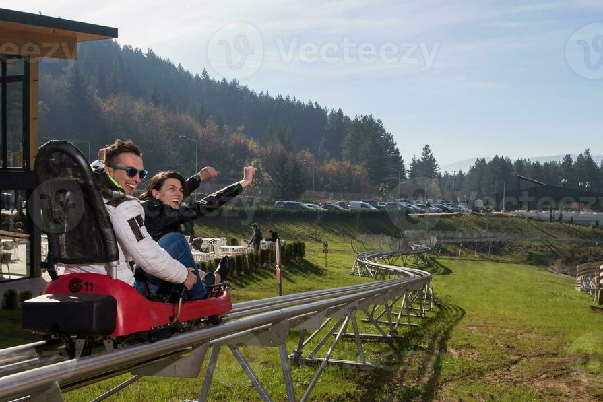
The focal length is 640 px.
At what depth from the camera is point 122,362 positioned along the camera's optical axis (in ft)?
11.9

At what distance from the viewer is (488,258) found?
49.6 meters

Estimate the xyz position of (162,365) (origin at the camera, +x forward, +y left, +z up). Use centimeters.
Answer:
(439, 97, -115)

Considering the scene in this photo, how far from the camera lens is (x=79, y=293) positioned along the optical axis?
3.66m

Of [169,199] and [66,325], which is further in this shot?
[169,199]

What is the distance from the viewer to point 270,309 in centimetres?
666

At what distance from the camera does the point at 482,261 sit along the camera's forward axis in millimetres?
45200

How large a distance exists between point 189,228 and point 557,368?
117 feet

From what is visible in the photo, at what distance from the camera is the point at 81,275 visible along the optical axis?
3.76m

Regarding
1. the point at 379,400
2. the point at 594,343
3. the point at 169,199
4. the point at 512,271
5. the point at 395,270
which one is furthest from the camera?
the point at 512,271

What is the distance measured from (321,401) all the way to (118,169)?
3.82 metres

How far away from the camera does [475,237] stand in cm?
5870

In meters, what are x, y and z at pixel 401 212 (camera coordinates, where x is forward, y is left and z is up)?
(77.24, -12.01, -1.43)

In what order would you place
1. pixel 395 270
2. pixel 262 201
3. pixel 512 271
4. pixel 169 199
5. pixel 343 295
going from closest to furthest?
pixel 169 199 → pixel 343 295 → pixel 395 270 → pixel 512 271 → pixel 262 201

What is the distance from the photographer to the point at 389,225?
70792mm

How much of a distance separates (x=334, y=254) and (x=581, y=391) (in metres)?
34.2

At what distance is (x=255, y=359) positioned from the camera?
9025 millimetres

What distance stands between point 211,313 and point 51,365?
5.45ft

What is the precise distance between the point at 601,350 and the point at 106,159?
8.96 meters

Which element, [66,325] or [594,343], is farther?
[594,343]

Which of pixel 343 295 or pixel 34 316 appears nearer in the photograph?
pixel 34 316

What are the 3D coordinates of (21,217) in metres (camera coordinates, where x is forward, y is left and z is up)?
(19.96, 8.85, -0.52)

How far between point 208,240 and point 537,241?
152ft
